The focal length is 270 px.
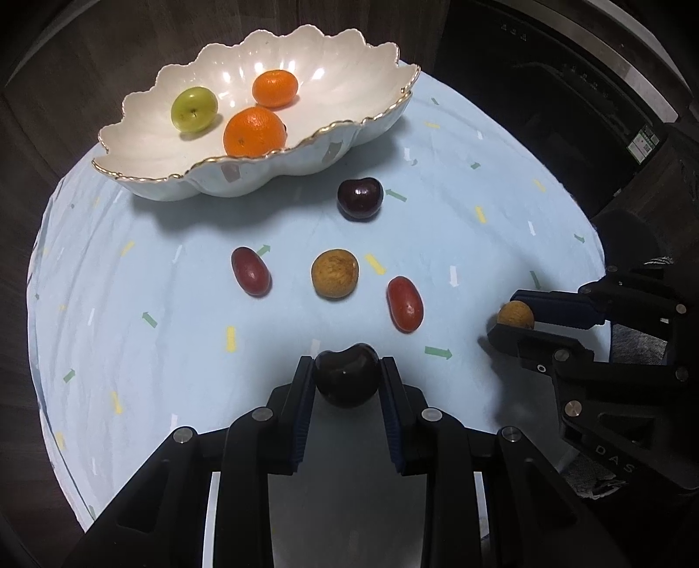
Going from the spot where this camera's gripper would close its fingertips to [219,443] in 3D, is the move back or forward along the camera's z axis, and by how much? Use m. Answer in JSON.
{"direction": "back", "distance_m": 0.061}

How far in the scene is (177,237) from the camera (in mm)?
165

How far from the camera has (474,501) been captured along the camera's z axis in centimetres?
4.3

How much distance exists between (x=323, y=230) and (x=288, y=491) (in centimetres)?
15.7

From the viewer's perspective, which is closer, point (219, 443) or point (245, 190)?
point (219, 443)

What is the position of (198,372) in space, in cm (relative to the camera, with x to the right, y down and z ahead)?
(-8.5, 4.3, 13.4)

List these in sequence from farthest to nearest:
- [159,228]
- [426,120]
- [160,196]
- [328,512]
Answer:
[426,120], [159,228], [160,196], [328,512]

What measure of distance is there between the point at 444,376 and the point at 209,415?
0.133 m

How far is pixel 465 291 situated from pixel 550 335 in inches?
2.60

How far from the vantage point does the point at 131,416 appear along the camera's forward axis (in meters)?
0.118

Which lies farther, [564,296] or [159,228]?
[159,228]

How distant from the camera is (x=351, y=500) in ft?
0.369

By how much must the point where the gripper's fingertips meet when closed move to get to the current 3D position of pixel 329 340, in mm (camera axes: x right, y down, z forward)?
(-9, -12, 15)

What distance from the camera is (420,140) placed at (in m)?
0.206

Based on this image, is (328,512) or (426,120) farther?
(426,120)

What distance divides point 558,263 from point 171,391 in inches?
11.51

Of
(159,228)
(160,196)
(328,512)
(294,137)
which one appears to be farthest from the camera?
(294,137)

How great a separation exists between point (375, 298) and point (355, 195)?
6.6cm

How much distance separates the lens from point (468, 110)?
22.7cm

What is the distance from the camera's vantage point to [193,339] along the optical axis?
14.1cm

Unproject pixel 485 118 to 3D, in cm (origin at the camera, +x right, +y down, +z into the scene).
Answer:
(15.7, -20.3, 22.4)

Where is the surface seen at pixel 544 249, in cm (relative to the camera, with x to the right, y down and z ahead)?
(15.9, -3.9, 17.1)

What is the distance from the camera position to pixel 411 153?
0.199m

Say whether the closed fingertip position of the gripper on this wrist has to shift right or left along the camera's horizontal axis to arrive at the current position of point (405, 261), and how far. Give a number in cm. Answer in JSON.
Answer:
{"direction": "right", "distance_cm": 3.7}

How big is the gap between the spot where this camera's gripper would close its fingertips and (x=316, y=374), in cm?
2.4

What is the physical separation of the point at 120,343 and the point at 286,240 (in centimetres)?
13.9

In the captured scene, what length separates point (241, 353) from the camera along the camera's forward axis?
14.0 cm
